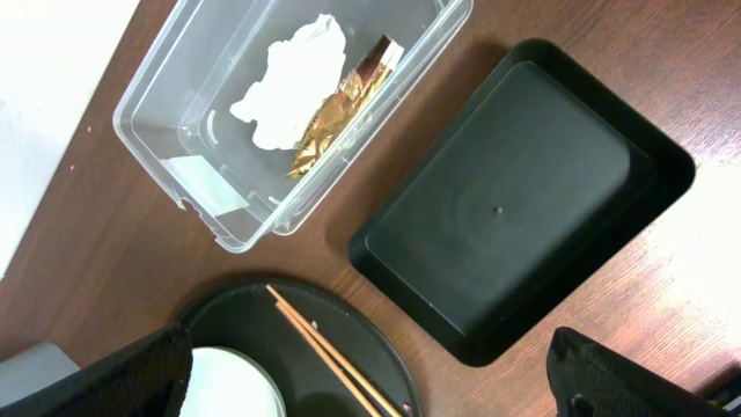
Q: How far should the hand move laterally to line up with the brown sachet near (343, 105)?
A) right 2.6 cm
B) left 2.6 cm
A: B
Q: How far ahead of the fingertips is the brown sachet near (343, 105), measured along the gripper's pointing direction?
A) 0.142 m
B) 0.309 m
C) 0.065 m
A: B
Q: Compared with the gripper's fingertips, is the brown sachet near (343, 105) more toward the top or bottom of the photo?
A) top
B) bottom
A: A
